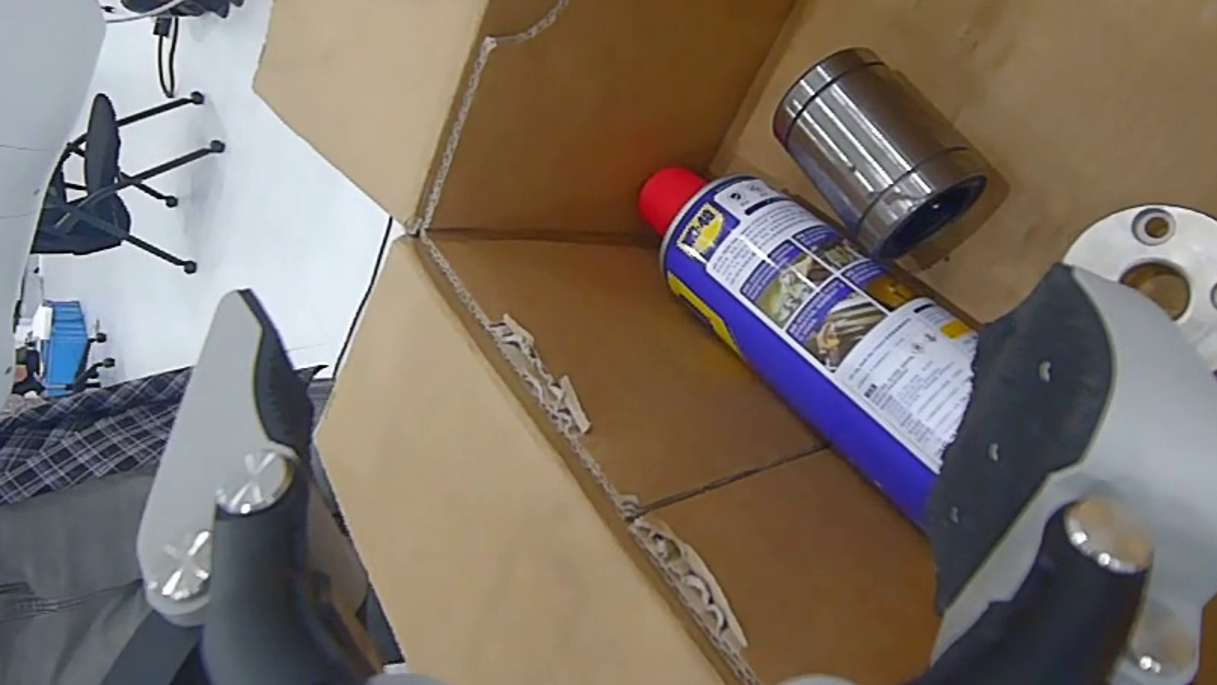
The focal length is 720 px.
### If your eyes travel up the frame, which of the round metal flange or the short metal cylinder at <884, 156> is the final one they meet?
The short metal cylinder.

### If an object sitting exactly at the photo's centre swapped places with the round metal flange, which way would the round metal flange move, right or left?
Left.

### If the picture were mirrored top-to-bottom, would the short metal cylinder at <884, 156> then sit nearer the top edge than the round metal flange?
No.

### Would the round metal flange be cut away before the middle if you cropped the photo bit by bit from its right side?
Yes.

